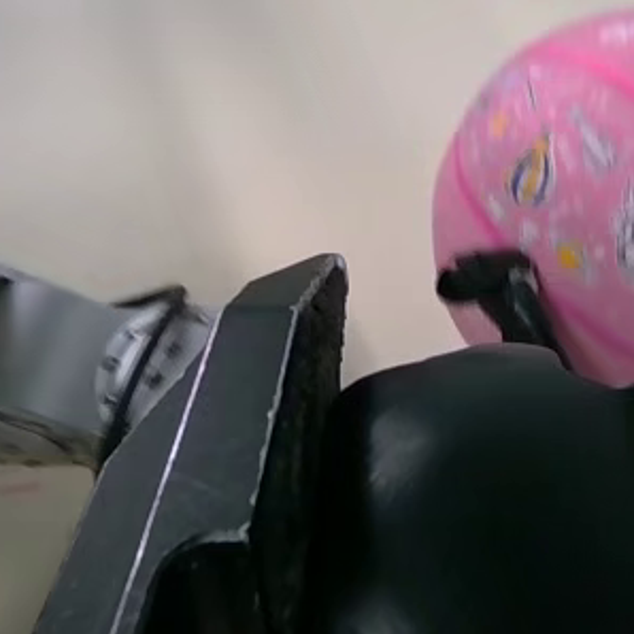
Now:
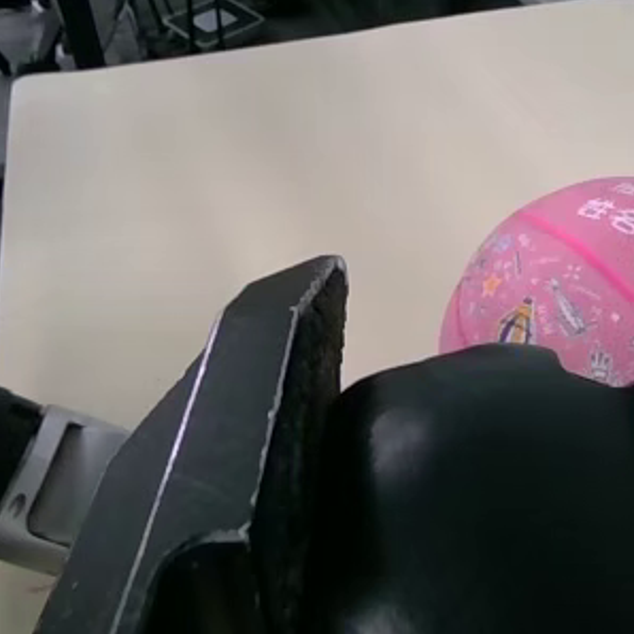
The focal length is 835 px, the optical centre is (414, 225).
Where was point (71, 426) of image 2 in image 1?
[0, 281]
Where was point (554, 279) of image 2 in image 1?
[575, 110]
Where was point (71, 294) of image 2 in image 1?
[14, 174]
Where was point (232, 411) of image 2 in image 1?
on the gripper
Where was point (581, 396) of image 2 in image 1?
on the gripper
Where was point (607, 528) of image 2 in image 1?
on the gripper
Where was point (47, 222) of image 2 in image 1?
out of view
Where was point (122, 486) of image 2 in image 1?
on the gripper
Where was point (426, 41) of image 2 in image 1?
out of view
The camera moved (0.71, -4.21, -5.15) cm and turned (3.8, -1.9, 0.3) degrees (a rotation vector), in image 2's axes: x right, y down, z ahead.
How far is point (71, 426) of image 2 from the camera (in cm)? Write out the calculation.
Same point in image 1: (0, 281)
Lens distortion: small
Without the rotation = (0, 281) rotated by (-3.8, 1.9, -0.3) degrees = (32, 338)
Shift in y = 338 - 426 = -88 px
Pixels from centre = 338 - 225 = 113 px
Depth = (focal length * move down - pixels from centre * move ahead) / shift = (835 * (-4.21) - 113 * (-5.15)) / (-88) = (-3515.35 - (-581.95)) / (-88) = -2933.4 / (-88) = 33.3 cm
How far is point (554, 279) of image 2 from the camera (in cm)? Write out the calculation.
Same point in image 1: (575, 110)
Lens distortion: small
Without the rotation = (575, 110) rotated by (-3.8, 1.9, -0.3) degrees = (602, 164)
Shift in y = 164 - 279 = -115 px
Pixels from centre = 164 - 225 = -61 px
Depth = (focal length * move down - pixels from centre * move ahead) / shift = (835 * (-4.21) - (-61) * (-5.15)) / (-115) = (-3515.35 - 314.15) / (-115) = -3829.5 / (-115) = 33.3 cm
